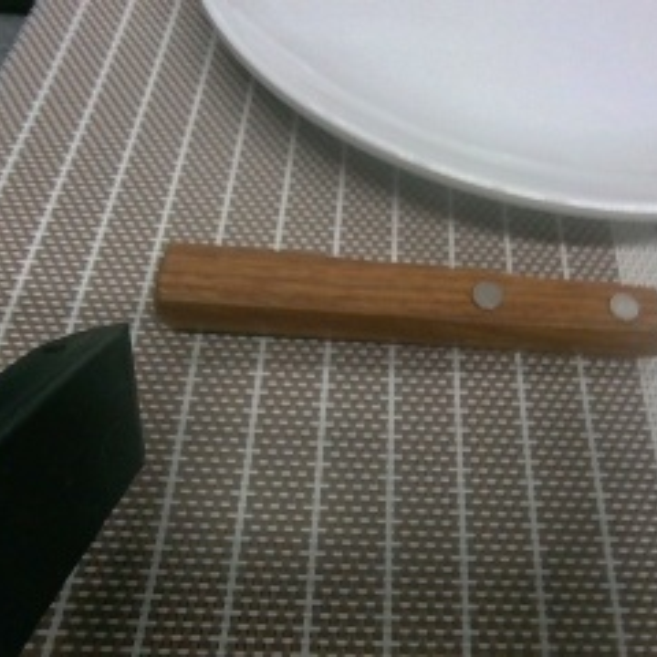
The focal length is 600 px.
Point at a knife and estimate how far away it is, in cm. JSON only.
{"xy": [228, 291], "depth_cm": 11.0}
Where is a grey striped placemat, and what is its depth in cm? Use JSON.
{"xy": [417, 499], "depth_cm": 10.5}
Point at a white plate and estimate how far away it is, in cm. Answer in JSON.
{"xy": [639, 110], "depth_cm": 15.6}
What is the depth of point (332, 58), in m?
0.15
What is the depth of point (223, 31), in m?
0.13
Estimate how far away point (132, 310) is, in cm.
12.0
